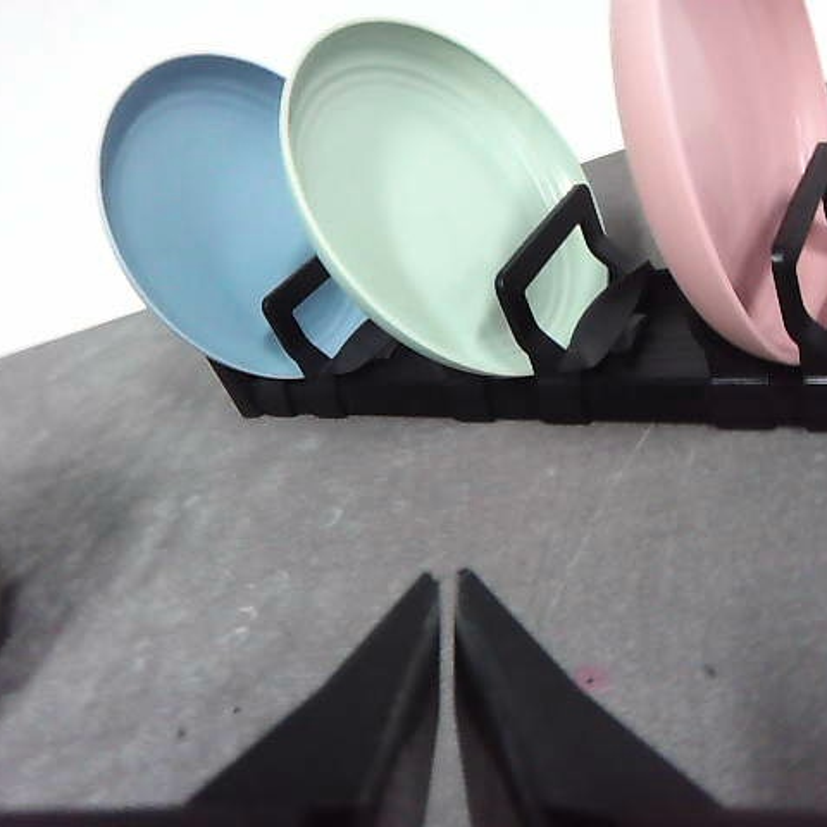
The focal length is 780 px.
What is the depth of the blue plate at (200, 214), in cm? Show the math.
Real size ≈ 18.1 cm
Edge pixels: (177, 58), (232, 365)
Apparent size = √((232 - 177)² + (365 - 58)²) = 312 px
Distance from the camera = focal length × real size / apparent size = 780 × 18.1 / 312 = 45.3 cm
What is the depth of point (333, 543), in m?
0.36
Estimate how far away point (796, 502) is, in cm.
28.4
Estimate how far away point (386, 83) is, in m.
0.41
